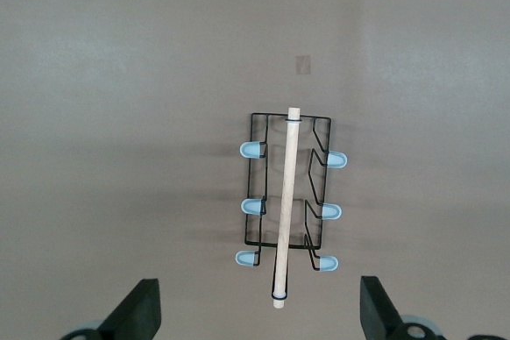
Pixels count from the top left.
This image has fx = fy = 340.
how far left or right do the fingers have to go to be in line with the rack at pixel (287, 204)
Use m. Right: 0.016 m
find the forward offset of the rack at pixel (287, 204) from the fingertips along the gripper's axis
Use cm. 24.3 cm
